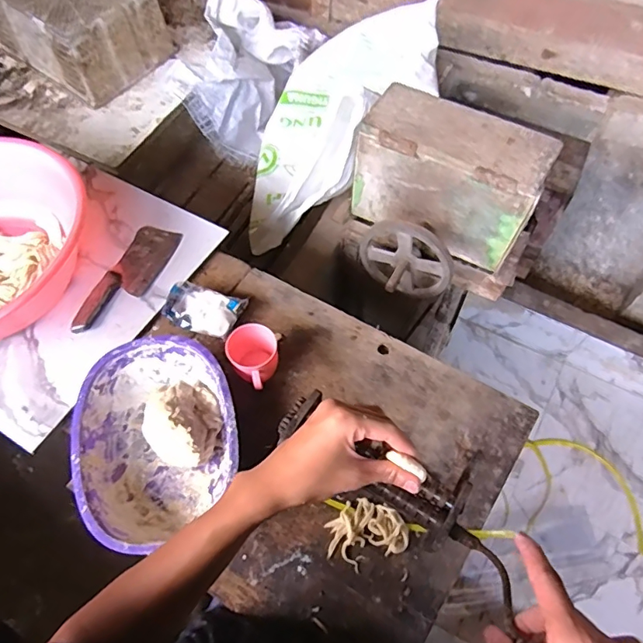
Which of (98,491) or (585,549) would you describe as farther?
(585,549)

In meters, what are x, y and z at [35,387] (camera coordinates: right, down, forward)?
(-0.451, 0.109, 0.744)

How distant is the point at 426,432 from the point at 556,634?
0.434 metres

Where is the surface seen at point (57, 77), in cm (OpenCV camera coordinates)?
(-77.5, -69.3, 152.5)

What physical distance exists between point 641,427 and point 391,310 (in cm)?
102.3

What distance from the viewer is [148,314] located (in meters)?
0.818

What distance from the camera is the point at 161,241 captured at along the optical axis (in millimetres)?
904

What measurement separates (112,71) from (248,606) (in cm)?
150.2

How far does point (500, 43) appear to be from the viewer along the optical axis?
5.180ft

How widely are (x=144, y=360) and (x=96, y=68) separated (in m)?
1.109

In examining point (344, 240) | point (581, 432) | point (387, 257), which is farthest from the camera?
point (581, 432)

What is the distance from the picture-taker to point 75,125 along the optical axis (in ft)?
4.663

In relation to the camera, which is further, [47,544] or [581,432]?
[581,432]

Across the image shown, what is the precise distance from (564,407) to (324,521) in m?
1.270

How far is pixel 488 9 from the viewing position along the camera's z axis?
5.055ft

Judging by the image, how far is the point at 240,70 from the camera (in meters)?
1.591

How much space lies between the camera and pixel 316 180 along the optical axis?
1.193 meters

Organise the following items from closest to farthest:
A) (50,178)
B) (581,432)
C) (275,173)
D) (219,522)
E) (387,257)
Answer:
(219,522)
(50,178)
(387,257)
(275,173)
(581,432)

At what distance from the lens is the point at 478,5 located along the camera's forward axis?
5.056 feet

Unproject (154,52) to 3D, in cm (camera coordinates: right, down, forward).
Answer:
(-50.4, -78.3, 158.1)

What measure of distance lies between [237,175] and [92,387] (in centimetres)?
106.6

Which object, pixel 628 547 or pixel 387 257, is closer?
pixel 387 257

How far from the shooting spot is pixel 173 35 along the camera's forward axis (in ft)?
5.320
